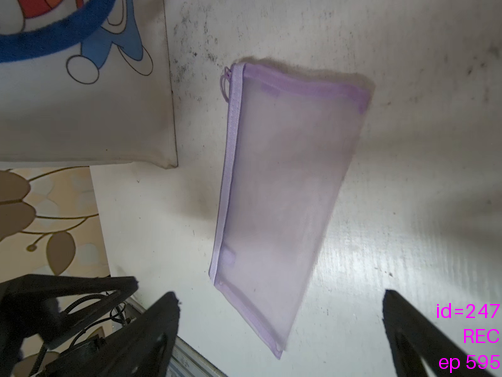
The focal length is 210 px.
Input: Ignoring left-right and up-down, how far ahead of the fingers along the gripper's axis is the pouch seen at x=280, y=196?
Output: ~94 mm.
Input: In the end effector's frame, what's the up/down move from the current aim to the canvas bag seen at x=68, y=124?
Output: 45 mm up.
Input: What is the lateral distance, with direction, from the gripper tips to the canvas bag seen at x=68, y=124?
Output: 207 mm left.
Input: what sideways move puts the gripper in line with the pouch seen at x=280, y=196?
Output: 2 mm right.
